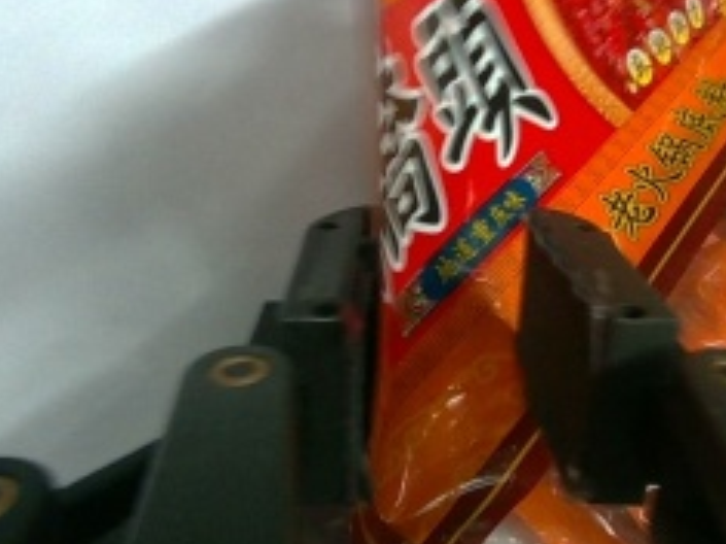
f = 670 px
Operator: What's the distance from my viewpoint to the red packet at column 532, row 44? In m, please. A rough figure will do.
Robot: Maybe 0.13 meters.
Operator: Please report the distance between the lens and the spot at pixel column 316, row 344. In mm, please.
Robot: Looks like 74 millimeters.
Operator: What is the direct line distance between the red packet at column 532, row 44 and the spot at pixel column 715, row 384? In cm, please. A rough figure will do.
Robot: About 8 centimeters, straight-line.
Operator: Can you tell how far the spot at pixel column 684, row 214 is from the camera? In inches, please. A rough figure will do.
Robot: Depth: 5 inches.
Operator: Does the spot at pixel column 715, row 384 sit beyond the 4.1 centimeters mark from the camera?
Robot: yes
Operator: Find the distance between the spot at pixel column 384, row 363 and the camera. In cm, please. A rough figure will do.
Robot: Estimated at 9 centimeters.
